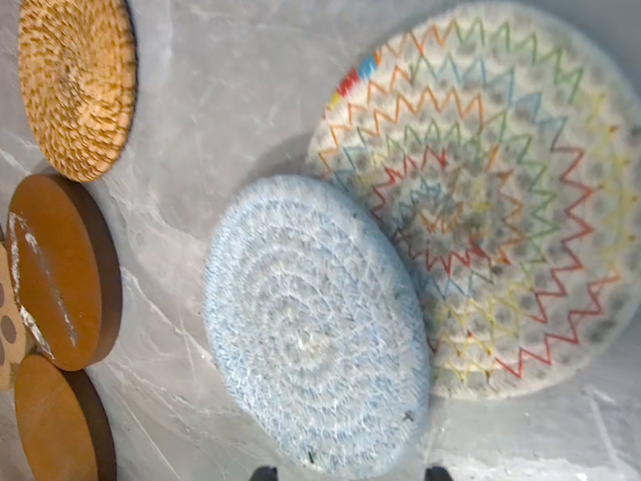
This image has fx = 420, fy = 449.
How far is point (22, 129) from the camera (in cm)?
26.4
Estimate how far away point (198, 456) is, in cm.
21.5
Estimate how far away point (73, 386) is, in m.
0.26
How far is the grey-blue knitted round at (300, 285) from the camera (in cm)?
13.6
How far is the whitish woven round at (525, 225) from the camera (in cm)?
10.8
